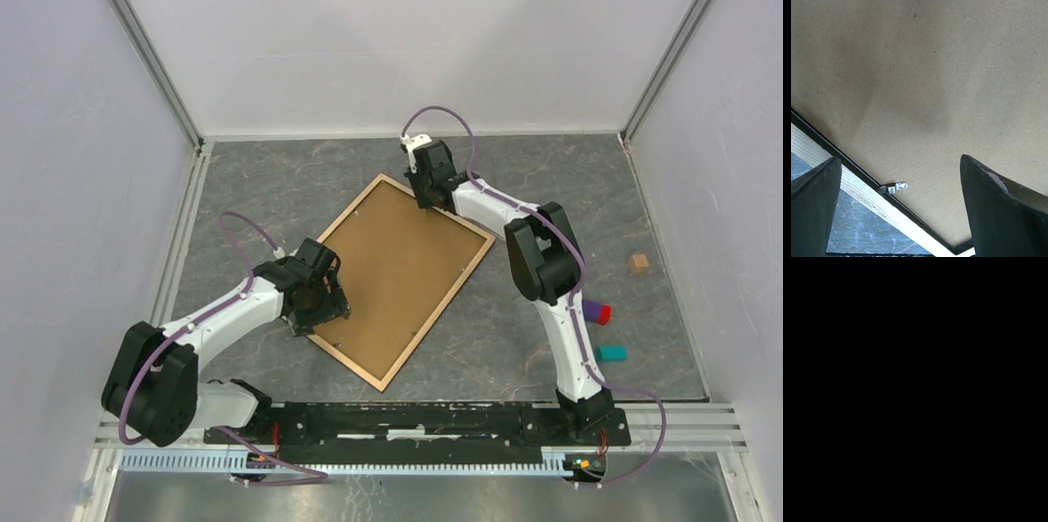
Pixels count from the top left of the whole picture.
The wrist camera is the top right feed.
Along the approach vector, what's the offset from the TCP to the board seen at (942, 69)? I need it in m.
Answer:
Approximately 0.036 metres.
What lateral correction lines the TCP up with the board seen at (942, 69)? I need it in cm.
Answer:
Close to 2.5 centimetres right.
